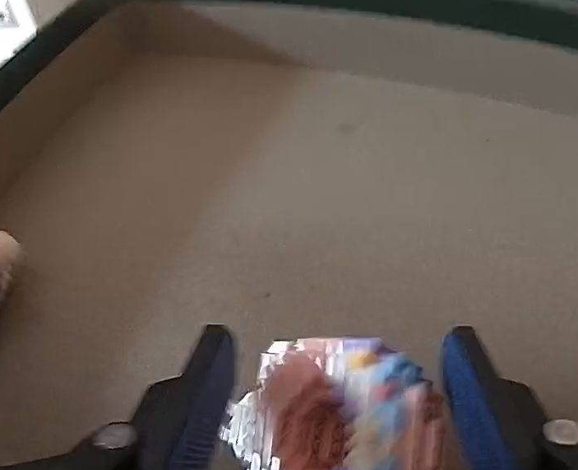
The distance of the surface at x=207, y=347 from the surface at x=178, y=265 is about 86 millimeters.
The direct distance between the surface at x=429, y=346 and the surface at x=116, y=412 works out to 105 millimeters.
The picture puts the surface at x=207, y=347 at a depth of 108 millimeters.
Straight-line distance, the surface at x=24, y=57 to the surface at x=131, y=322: 148 millimeters.
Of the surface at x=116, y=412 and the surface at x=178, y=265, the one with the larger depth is the surface at x=178, y=265.
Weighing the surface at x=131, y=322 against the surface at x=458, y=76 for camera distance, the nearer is the surface at x=131, y=322.
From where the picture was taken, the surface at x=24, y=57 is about 219 millimeters away.
